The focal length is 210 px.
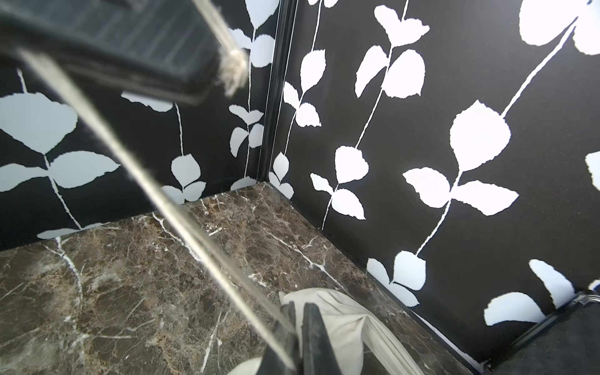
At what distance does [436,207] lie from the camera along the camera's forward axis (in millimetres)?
418

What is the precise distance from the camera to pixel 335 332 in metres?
0.288

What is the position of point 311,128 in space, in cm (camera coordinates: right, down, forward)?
(4.1, -16.9, 59.1)

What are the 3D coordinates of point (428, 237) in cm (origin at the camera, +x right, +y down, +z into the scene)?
(27.7, 8.9, 44.4)

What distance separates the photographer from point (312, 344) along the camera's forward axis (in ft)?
0.219

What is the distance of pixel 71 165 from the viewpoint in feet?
1.382

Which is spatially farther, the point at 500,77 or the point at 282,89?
the point at 282,89

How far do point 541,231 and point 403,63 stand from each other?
34.2 centimetres

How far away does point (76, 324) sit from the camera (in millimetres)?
318

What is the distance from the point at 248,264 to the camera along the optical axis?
469 millimetres

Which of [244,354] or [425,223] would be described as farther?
[425,223]

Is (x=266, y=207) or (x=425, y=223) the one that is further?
(x=266, y=207)

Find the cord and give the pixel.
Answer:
(173,216)

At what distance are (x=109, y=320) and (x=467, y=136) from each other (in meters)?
0.650

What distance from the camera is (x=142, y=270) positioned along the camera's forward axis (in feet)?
1.319

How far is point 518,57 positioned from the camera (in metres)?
0.297

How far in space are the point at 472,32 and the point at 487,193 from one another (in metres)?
0.241

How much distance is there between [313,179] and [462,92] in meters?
0.382
